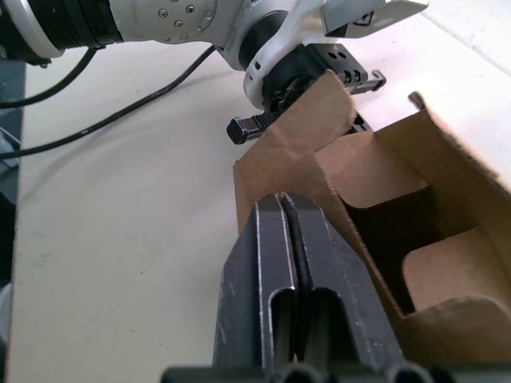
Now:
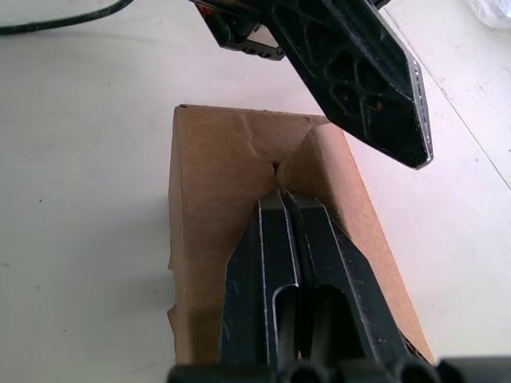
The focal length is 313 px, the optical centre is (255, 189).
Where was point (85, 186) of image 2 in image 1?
[173, 250]
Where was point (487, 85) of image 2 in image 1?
out of view
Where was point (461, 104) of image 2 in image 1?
[501, 52]
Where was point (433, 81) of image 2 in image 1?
[462, 41]
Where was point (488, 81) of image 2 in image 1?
out of view
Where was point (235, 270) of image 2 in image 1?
on the gripper
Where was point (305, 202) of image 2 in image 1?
on the gripper
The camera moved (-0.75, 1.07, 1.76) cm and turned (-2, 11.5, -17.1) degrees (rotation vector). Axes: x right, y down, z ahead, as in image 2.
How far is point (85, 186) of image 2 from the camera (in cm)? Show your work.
Match in image 1: (173, 250)
Lens distortion: small
With the camera's turn undone = (173, 250) rotated by (2, -11.5, 17.1) degrees = (88, 205)
Shift in y = 205 − 186 = 19 px
Pixels from centre = 205 − 189 = 16 px
Depth = (focal length × move down − pixels from centre × move ahead) ÷ shift = (313 × 1.07 − 16 × 1.76) ÷ 19 = (334.91 − 28.16) ÷ 19 = 306.75 ÷ 19 = 16.1 cm
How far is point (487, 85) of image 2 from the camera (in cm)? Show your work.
Match in image 1: out of view, so can't triangulate
Depth ≈ 31.0 cm
